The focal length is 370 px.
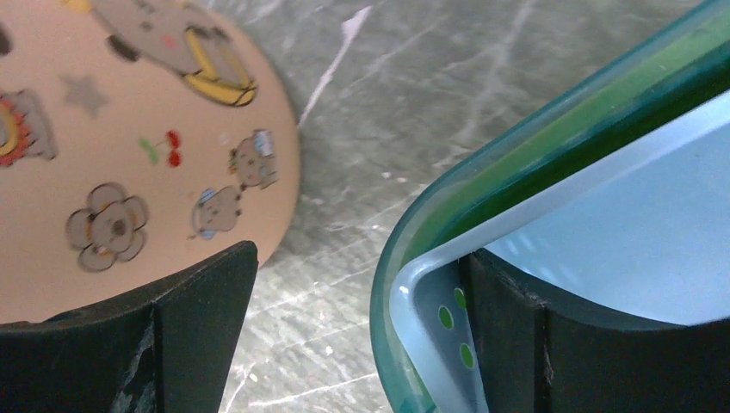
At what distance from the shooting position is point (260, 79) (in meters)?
0.215

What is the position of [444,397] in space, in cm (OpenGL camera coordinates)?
(2.2, -5.9, -11.3)

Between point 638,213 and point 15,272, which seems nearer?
point 15,272

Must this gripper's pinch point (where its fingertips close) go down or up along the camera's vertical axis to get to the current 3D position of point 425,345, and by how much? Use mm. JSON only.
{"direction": "down", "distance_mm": 23}

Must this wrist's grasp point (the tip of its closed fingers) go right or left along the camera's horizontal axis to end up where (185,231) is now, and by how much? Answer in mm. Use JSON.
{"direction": "left", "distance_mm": 77}

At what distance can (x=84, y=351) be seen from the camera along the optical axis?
0.061 m

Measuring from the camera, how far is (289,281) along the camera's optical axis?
28.8cm

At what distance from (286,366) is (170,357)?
0.245 meters

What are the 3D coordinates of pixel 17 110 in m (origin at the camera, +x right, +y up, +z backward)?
(-0.105, 0.028, -0.109)

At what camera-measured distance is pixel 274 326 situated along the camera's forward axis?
0.306 metres

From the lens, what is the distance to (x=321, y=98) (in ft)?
0.798

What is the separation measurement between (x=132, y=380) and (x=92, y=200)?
0.266 feet

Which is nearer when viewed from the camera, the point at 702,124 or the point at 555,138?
the point at 702,124

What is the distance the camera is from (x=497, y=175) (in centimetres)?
10.5

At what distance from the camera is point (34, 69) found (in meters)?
0.115

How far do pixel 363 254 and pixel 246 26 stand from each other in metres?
0.177

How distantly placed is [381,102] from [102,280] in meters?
0.165

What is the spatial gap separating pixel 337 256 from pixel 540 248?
144 millimetres

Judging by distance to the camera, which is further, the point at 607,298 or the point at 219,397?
the point at 607,298

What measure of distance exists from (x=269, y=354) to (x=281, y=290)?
2.59 inches

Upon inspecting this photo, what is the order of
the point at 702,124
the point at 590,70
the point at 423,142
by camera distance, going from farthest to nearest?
the point at 423,142 → the point at 590,70 → the point at 702,124

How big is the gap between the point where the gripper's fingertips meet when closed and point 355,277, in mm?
116

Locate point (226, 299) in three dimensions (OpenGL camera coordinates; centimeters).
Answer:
(-4.7, -3.1, -12.0)

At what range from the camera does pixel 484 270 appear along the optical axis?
113 millimetres

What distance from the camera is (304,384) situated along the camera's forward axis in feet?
0.997

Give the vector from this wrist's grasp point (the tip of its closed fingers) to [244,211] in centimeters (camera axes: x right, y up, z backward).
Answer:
(-6.2, 1.5, -5.0)

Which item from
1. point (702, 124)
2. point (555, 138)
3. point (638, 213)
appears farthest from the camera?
point (638, 213)
